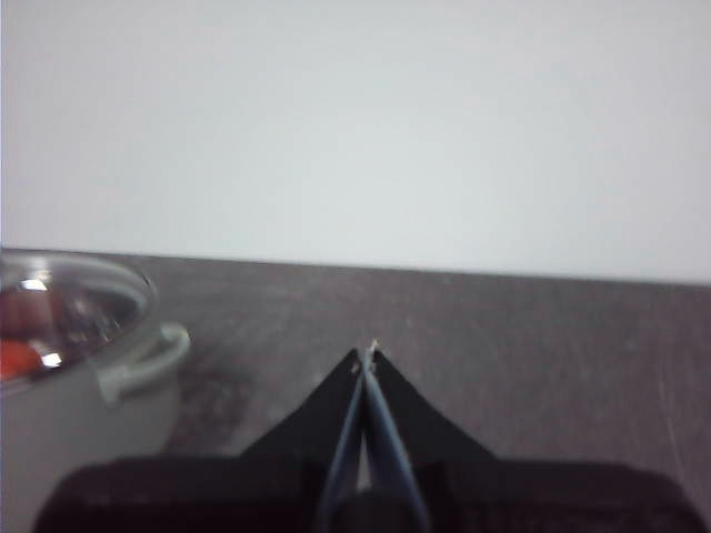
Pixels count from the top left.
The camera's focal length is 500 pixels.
In this image, the depth of the pumpkin at 20,358 is roughly 15.1 in.
In this image, the depth of the spot at 127,375 is roughly 12.8 in.
In this image, the depth of the spot at 333,440 is roughly 3.3 in.
In this image, the depth of the spot at 217,20 is roughly 28.8 in.
In this image, the depth of the spot at 614,52 is roughly 25.7 in.
In this image, the depth of the spot at 289,171 is roughly 31.8 in.
